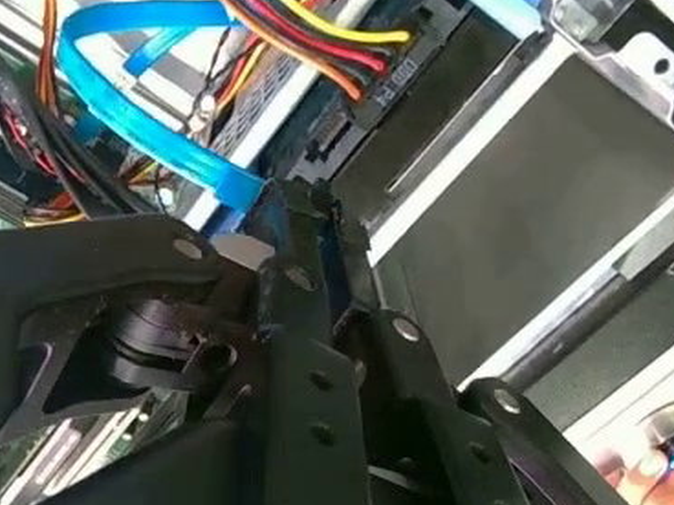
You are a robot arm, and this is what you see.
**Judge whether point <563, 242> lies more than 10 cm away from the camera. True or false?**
true

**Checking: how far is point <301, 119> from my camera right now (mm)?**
178 mm

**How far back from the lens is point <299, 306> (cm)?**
11.1 cm

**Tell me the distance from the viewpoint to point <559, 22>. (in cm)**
15.7 cm

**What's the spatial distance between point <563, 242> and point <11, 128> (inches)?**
7.2 in

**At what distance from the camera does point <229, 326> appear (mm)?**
110 mm

